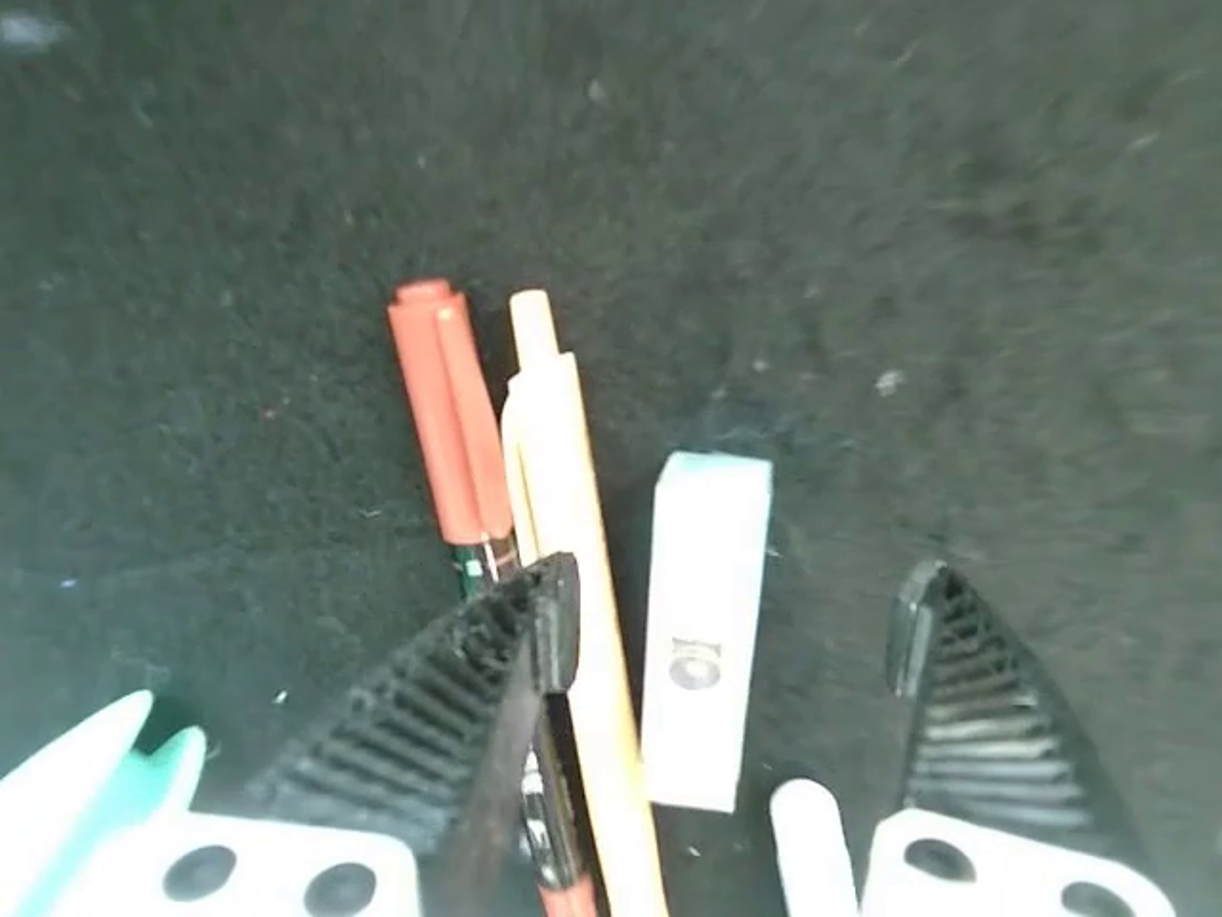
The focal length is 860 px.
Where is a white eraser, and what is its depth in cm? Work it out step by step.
Location: (703, 633)
Opposite edges: (648, 625), (755, 637)
Apparent size = sqrt((755 - 648)^2 + (637 - 625)^2) = 108 px
Physical size ≈ 1.8 cm
Depth = focal length * physical size / apparent size = 860 * 1.8 / 108 = 14.3 cm
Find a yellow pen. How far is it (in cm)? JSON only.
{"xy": [569, 518], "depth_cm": 14.1}
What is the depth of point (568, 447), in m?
0.14
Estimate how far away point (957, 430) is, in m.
0.14
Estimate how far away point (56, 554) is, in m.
0.17
